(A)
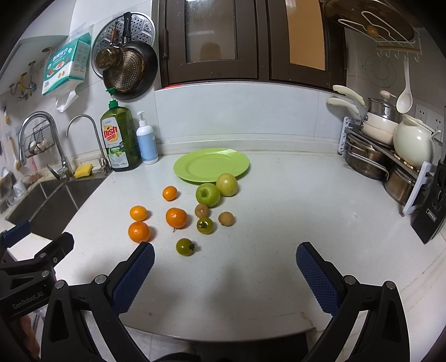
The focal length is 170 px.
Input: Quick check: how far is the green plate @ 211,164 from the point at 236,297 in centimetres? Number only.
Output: 39.9
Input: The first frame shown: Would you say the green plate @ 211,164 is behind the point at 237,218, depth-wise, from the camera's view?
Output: yes
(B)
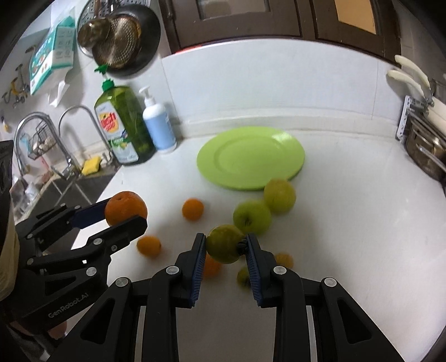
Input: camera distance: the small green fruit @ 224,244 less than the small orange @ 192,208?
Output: yes
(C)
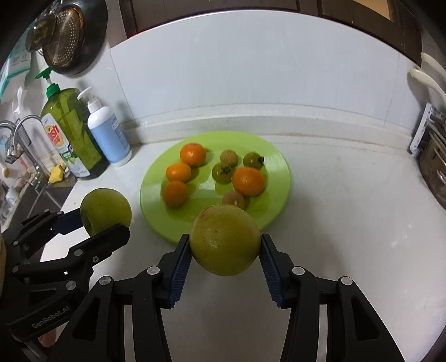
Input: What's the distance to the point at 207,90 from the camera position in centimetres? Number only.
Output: 28.2
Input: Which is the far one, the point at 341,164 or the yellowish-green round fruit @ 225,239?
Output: point at 341,164
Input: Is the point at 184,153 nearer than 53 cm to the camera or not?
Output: yes
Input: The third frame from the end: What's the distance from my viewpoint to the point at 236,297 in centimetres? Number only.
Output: 20.3
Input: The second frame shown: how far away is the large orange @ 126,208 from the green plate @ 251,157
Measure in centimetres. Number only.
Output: 27.9
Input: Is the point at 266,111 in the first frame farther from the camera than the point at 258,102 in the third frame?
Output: yes
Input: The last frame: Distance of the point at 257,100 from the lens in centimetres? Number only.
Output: 28.7
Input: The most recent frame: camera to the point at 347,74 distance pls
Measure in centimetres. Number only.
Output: 20.2
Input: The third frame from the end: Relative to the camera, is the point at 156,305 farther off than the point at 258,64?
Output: no
